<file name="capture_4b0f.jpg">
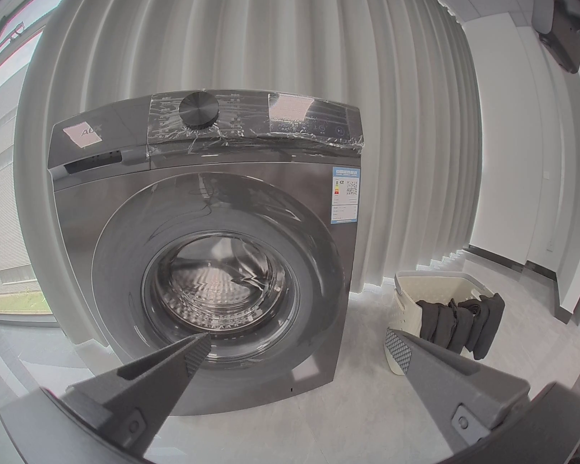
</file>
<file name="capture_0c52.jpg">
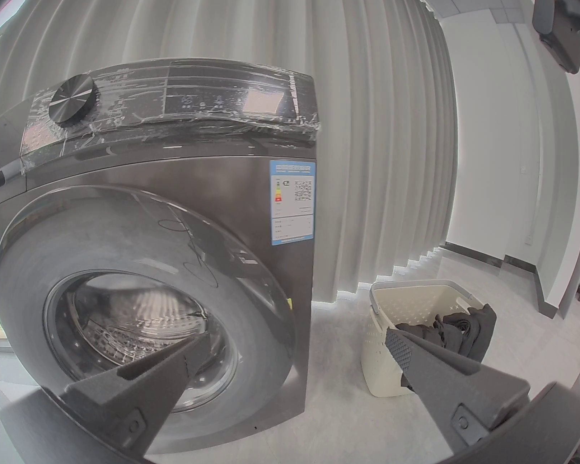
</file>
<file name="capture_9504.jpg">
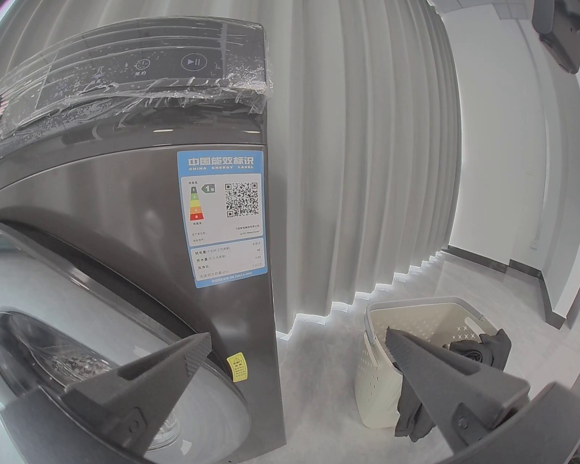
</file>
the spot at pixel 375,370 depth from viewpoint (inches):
14.3
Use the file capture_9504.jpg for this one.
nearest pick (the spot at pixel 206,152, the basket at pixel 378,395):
spot at pixel 206,152
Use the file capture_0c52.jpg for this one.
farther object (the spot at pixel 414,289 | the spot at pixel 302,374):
spot at pixel 414,289
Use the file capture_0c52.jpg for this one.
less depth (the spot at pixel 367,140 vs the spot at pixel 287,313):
spot at pixel 287,313
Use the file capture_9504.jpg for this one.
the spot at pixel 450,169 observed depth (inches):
51.9
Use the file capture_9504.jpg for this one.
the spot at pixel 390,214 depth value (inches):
40.7
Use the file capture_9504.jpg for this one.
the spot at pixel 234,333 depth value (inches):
6.8
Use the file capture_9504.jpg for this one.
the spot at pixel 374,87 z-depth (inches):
28.1
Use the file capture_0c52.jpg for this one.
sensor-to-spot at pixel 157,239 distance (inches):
6.3
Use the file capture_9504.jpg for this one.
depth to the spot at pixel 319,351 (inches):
27.8
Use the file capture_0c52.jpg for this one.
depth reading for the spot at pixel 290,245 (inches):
10.3
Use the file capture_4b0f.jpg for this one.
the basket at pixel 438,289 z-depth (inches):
25.4
